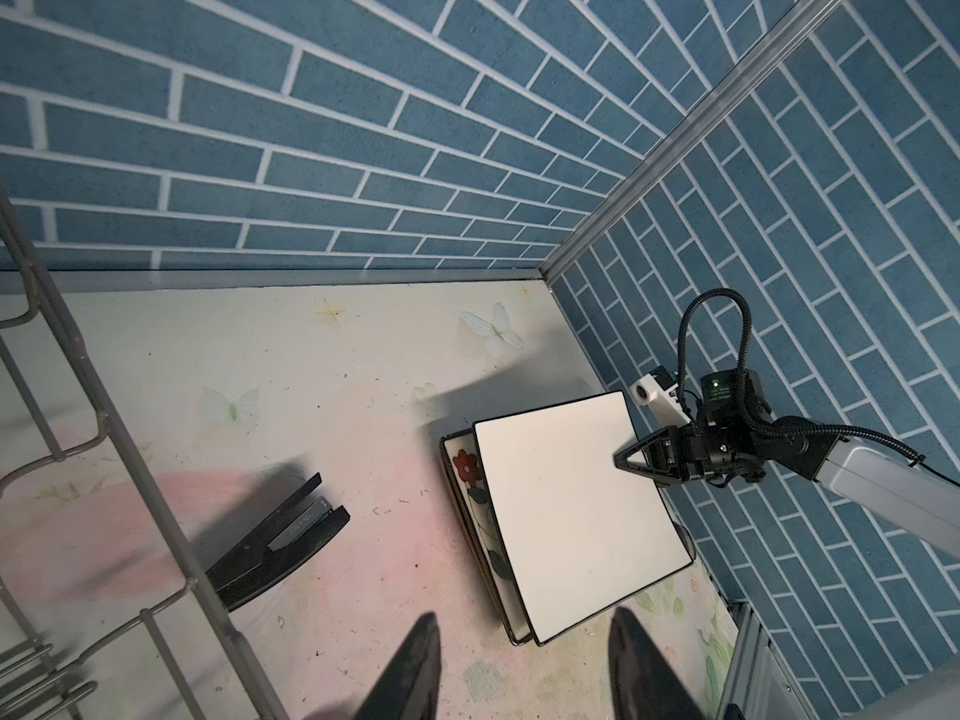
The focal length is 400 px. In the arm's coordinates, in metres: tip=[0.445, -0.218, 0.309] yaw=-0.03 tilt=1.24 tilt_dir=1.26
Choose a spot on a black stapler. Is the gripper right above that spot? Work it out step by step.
Black stapler: pixel (279, 548)
Spot straight below the gripper: (249, 689)
Error right in the picture ≈ -0.014 m, ignoring height (the point only appears right of the landing spot because of the viewpoint)
Error up in the picture ≈ 0.080 m
Picture right, in the arm's axes = (cos(yaw), sin(yaw)) = (cos(-0.03), sin(-0.03)) = (1.000, -0.030)
Picture up, in the arm's axes = (-sin(yaw), cos(yaw)) = (0.030, 1.000)
Move = error right × picture right + error up × picture up = -0.014 × (1.000, -0.030) + 0.080 × (0.030, 1.000) = (-0.012, 0.080) m
New position = tip + move = (0.445, -0.218) + (-0.012, 0.080) = (0.433, -0.138) m
Length of the move = √((-0.012)² + 0.080²) = 0.081 m
Lined up (within 0.02 m)? 0.081 ≥ 0.02, so no
